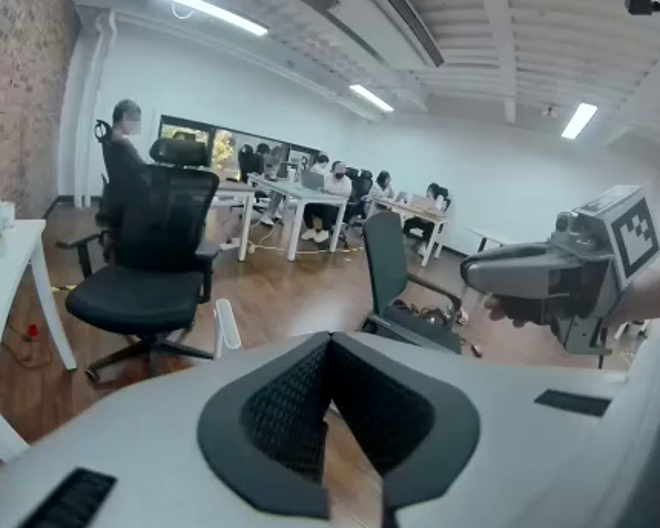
Question: Which is further into the scene, the point at (306, 184) or the point at (416, 232)?
Answer: the point at (416, 232)

Question: Which is further into the scene, the point at (330, 79) or the point at (161, 172)?
Answer: the point at (330, 79)

Question: Which is further into the scene, the point at (528, 231) or the point at (447, 186)?
Answer: the point at (447, 186)

Question: i need the depth for the point at (384, 106)
Round it. Don't use digits.
Answer: three hundred forty-two centimetres

